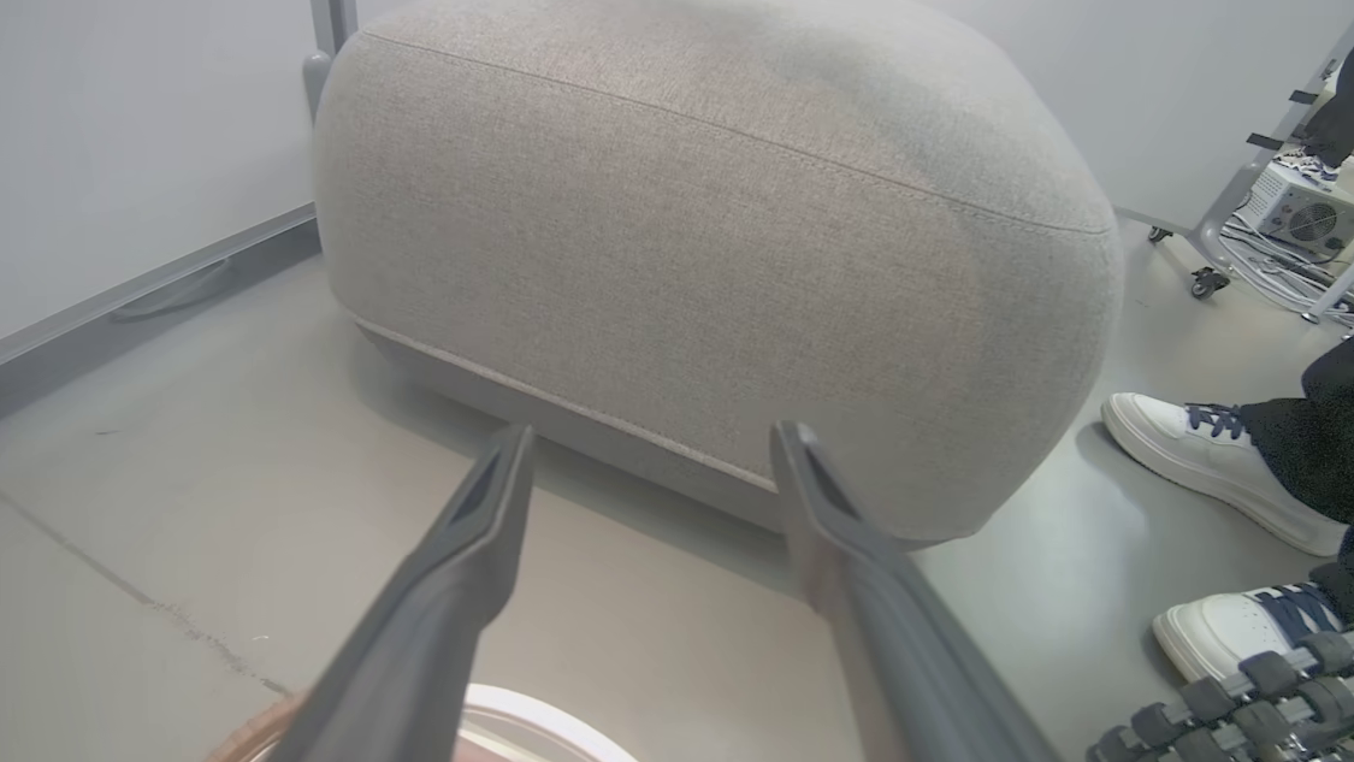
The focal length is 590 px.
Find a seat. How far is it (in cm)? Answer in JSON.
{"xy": [710, 229], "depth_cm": 32.2}
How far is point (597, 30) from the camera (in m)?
0.362
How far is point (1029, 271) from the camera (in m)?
0.291
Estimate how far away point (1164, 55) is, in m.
1.006
